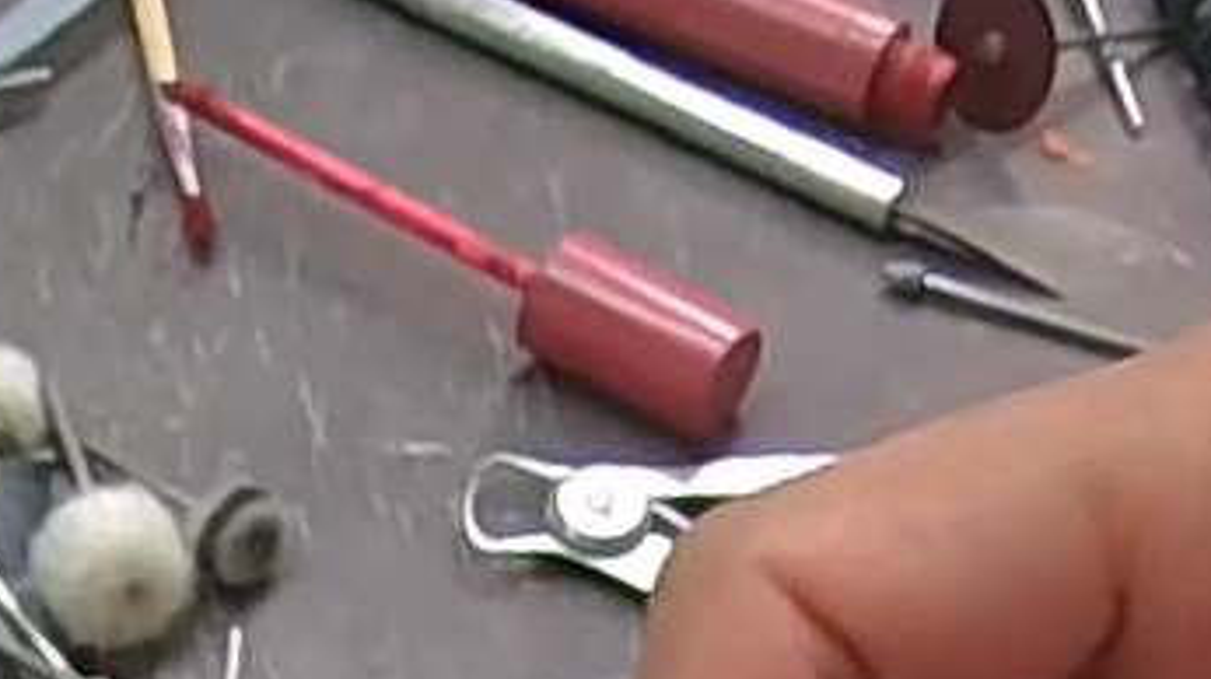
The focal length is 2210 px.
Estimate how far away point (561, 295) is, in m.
0.30
